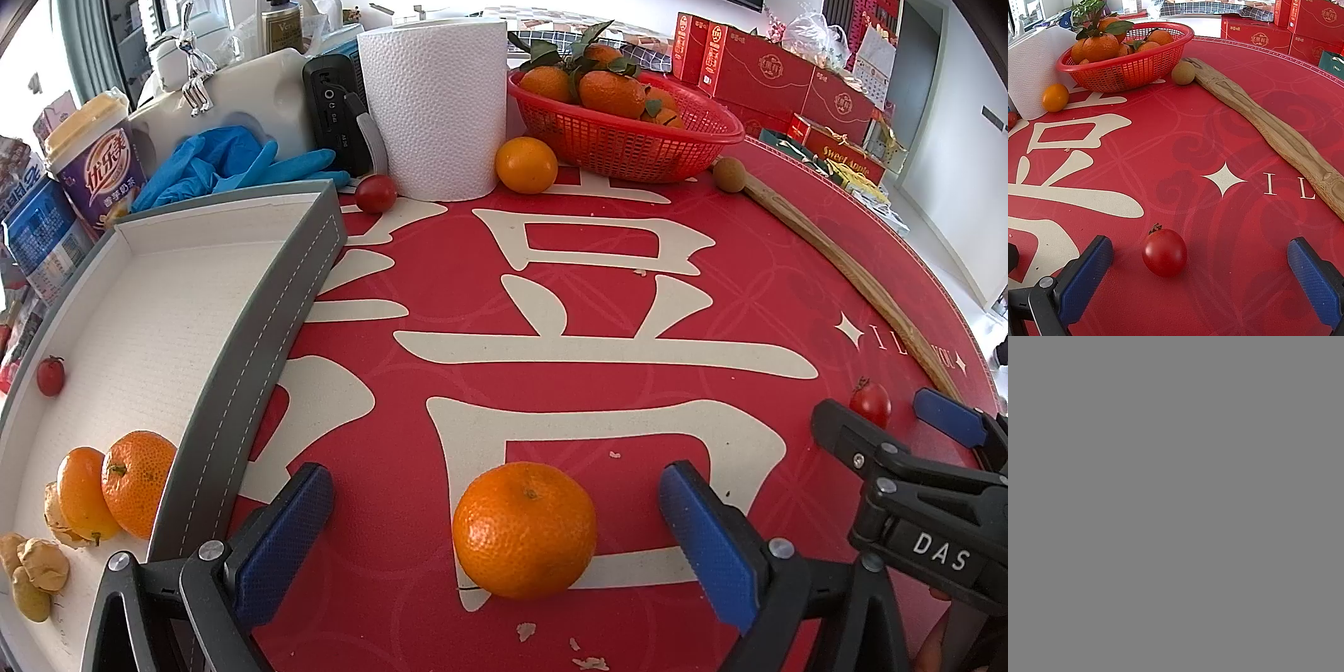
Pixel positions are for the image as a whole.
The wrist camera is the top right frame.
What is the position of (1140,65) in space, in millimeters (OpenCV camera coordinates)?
(-36, -98, 182)

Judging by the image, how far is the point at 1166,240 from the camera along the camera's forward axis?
0.309 feet

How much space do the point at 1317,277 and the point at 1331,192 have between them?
73 millimetres

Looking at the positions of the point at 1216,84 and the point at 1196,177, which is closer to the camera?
the point at 1196,177

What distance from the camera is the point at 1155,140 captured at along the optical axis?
165 millimetres

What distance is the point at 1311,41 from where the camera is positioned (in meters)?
0.871

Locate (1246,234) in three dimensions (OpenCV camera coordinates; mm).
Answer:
(40, 38, 111)

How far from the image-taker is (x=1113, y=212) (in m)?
0.128

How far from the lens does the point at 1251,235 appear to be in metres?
0.110

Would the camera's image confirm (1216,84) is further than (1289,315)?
Yes

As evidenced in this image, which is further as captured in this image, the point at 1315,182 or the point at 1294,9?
the point at 1294,9

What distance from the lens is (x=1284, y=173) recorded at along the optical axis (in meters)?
0.135

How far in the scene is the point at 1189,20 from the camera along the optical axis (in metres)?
1.144

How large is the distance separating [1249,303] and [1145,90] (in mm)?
213

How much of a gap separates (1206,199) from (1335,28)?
1.384 meters

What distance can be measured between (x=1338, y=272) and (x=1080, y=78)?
0.845 feet

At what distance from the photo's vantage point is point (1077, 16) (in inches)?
48.95
